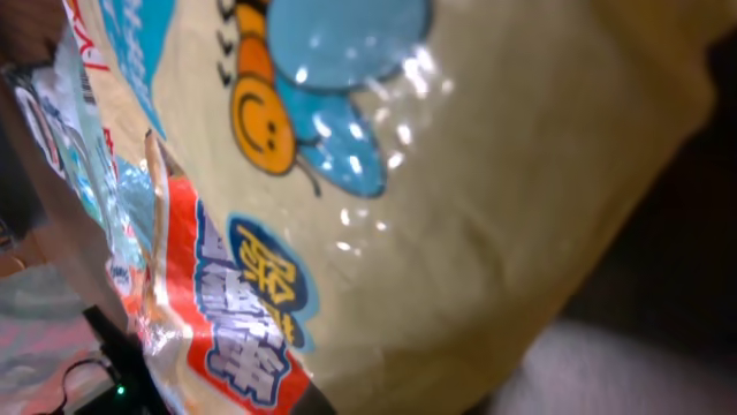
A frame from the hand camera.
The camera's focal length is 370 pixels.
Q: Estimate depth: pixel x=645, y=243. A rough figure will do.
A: The depth is 6 centimetres.
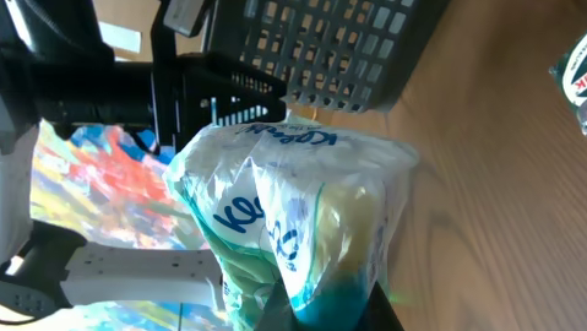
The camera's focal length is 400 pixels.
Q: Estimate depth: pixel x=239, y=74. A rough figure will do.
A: The depth is 39 centimetres.
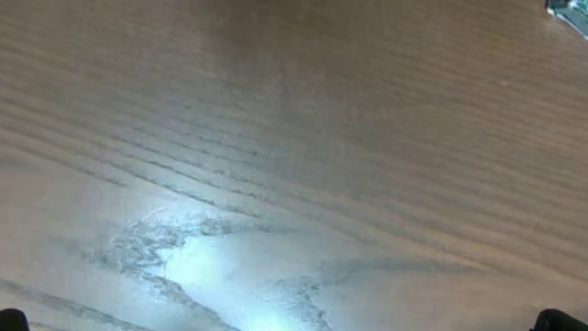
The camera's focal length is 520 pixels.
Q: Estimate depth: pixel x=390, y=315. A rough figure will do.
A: The depth is 28 centimetres.
